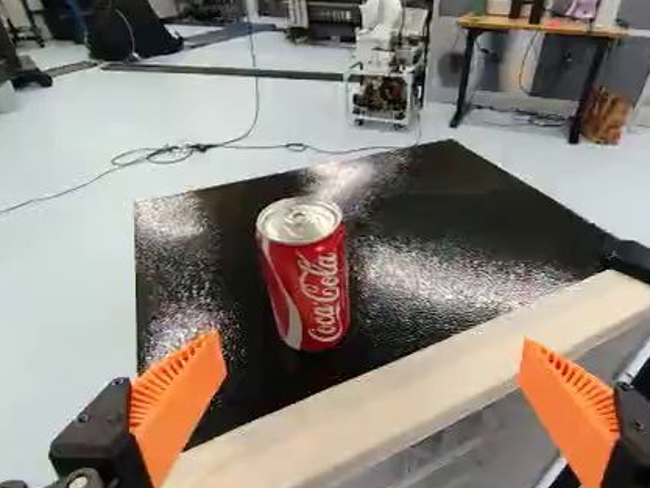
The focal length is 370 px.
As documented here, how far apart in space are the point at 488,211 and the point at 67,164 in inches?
113.27

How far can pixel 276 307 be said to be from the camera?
0.887 ft

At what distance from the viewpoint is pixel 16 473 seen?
1023 millimetres

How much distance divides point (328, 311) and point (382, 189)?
0.265 m

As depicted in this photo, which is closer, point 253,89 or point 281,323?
point 281,323

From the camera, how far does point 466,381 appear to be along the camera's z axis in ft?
0.816

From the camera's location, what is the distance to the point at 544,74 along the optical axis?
289.4cm

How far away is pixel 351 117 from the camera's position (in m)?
3.183

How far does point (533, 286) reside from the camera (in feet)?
1.059

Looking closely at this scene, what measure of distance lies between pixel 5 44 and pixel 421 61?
141.84 inches

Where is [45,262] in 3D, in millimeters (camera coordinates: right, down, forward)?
(-1196, 87, 1774)

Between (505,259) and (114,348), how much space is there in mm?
1375

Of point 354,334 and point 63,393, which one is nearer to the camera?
point 354,334

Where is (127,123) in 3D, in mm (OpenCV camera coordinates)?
(-1525, -926, 3185)

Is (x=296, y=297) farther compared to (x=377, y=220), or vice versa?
(x=377, y=220)

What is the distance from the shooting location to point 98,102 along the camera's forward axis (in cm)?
366.5

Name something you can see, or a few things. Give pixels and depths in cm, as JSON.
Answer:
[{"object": "red drink can", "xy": [306, 278], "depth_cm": 23.7}]

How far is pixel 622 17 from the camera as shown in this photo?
2545mm
